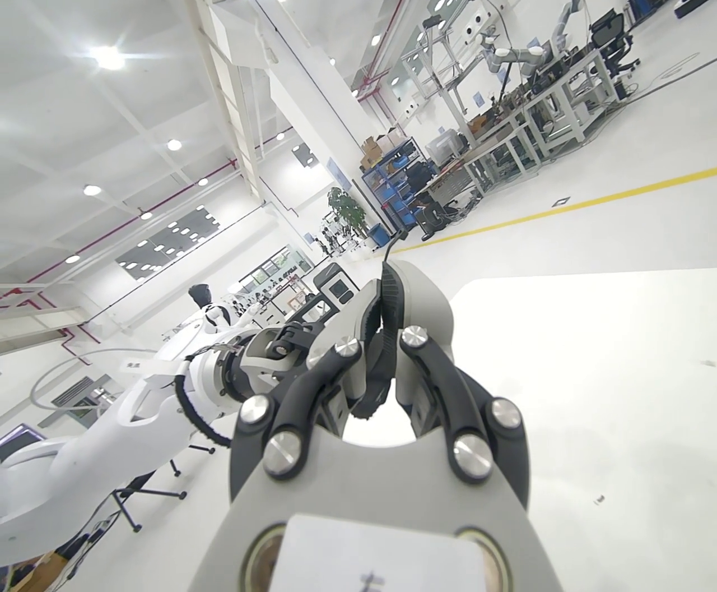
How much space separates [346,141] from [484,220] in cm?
328.3

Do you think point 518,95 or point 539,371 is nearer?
point 539,371

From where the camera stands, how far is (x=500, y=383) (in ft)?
1.470

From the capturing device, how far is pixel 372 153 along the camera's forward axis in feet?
15.573

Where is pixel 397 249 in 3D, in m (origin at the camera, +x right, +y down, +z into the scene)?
(0.344, -0.522, 4.833)

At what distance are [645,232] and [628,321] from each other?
1.613 m

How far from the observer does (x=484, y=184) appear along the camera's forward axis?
4070 mm

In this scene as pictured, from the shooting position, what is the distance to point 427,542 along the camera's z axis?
47 mm

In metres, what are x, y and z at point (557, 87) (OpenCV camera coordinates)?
(2.100, -2.237, 2.953)

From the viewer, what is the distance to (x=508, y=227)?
2621 mm

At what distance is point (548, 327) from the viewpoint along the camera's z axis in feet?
1.580

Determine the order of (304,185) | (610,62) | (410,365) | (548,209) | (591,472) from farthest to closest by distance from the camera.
(304,185), (610,62), (548,209), (591,472), (410,365)

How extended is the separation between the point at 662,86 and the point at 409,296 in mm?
4770

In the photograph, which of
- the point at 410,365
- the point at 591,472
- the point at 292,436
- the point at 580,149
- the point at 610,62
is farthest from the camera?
the point at 610,62

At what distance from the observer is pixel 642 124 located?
250.0cm

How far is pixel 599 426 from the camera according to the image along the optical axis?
31.4 cm

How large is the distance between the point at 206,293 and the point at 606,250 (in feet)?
11.323

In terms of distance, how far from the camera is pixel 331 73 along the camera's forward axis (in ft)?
15.505

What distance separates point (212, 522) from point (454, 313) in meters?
2.424

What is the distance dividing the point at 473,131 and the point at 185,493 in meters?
5.759

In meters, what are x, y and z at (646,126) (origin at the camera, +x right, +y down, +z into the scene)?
(2.568, -1.444, 2.397)

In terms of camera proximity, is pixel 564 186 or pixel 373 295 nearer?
pixel 373 295

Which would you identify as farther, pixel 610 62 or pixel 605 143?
pixel 610 62
